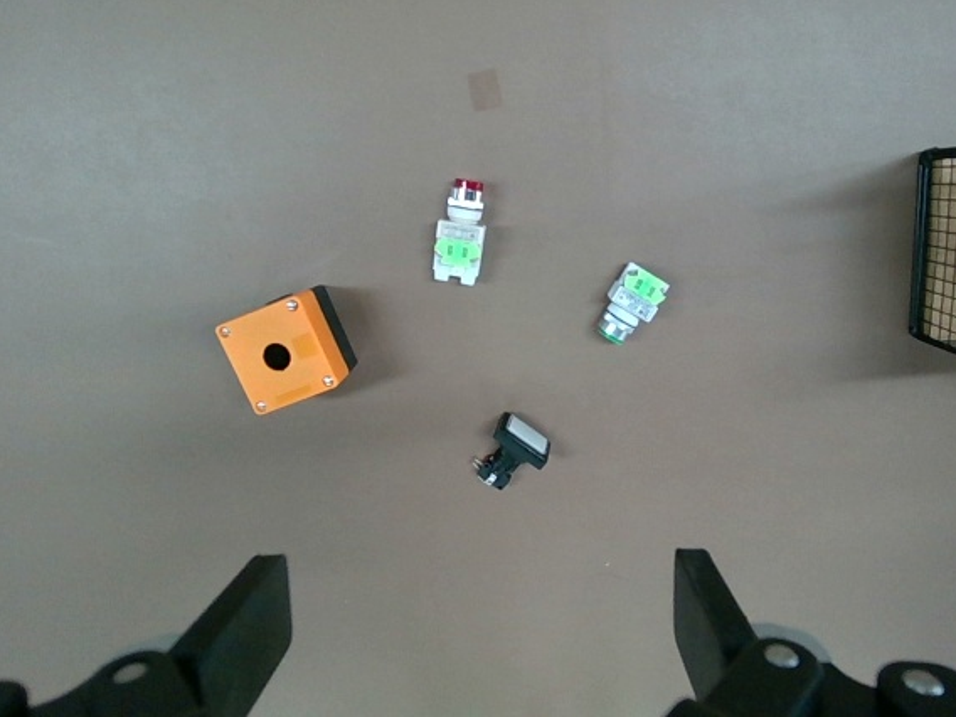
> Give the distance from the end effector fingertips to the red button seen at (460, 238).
About 0.375 metres.
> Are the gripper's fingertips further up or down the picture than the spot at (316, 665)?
Up.
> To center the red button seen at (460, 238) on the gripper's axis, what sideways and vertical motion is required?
Left: 0.043 metres / up: 0.096 metres.
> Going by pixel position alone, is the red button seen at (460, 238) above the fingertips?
Yes.
